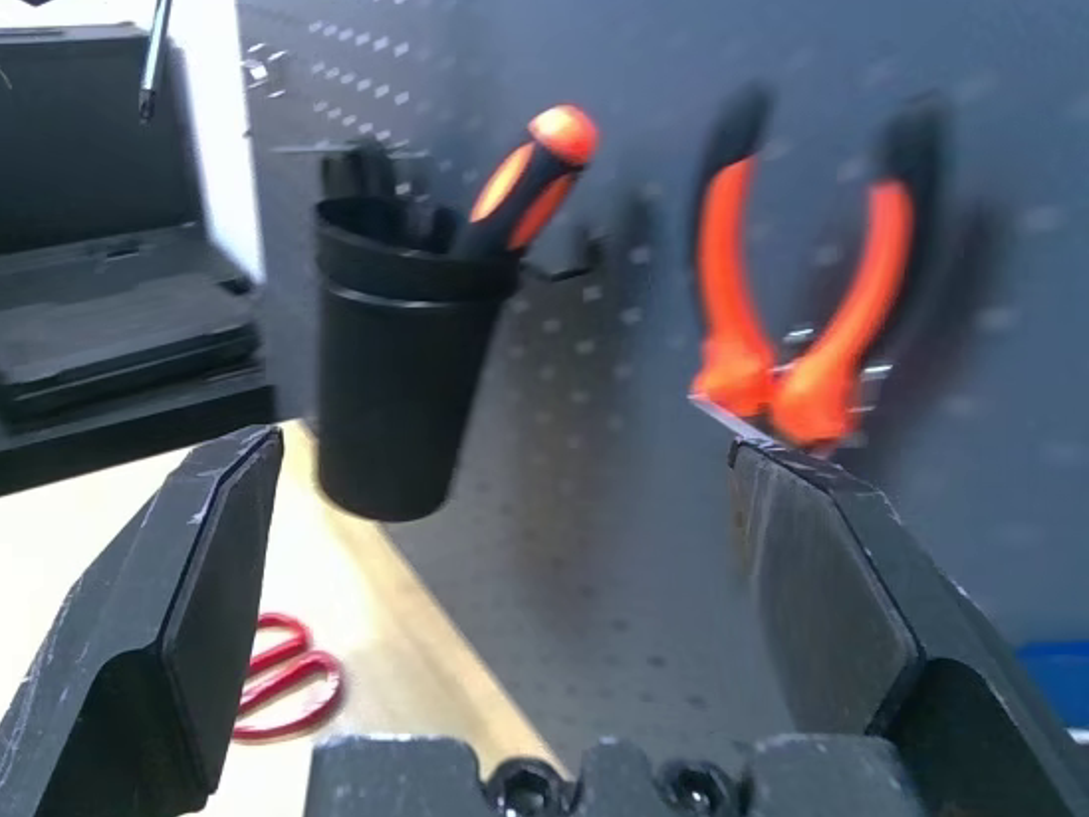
Please work out how wide the black cup is. Answer in cm.
6.3cm

What does the black cup measure lengthwise in cm?
12.8cm

